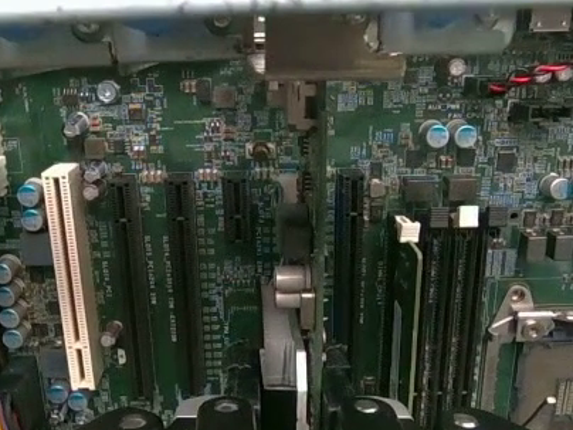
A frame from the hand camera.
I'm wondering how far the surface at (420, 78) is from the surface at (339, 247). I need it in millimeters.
about 67 mm

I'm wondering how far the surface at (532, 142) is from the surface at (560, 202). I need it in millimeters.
about 26 mm

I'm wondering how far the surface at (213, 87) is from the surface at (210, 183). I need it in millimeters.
about 35 mm

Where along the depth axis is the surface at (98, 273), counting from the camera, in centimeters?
about 21.0 cm

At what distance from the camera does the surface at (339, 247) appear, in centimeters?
about 21.0 cm

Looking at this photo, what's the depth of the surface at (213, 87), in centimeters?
about 19.3 cm

